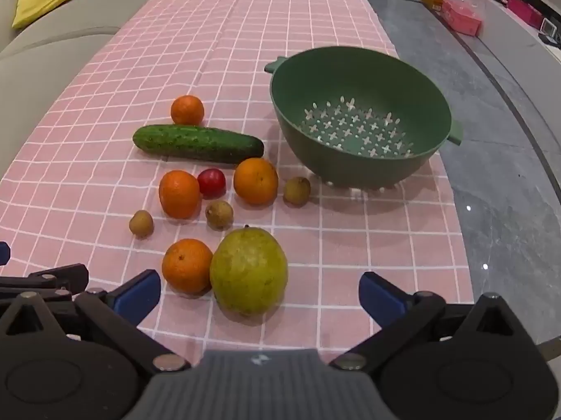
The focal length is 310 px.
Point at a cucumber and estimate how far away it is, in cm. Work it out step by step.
Pixel: (215, 145)
Edges: (196, 159), (200, 127)
Size in the image = sqrt((200 - 196)^2 + (159 - 127)^2) = 32 px
Actual size ≈ 3.6 cm
Depth = focal length * actual size / size in the image = 310 * 3.6 / 32 = 34.9 cm
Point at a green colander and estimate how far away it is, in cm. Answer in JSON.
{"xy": [357, 113], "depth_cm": 38.1}
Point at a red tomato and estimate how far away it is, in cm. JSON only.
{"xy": [211, 178], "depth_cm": 30.5}
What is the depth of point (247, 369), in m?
0.053
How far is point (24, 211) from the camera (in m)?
0.323
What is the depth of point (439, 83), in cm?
108.0
